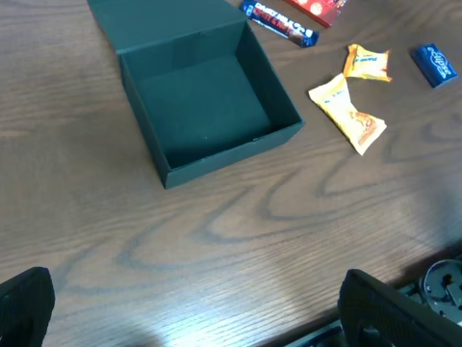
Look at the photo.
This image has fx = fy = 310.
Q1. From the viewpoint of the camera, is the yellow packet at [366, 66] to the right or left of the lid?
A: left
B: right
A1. B

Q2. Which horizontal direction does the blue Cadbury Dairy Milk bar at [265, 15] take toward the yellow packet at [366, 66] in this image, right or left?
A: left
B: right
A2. B

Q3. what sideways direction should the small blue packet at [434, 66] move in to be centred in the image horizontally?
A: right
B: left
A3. B

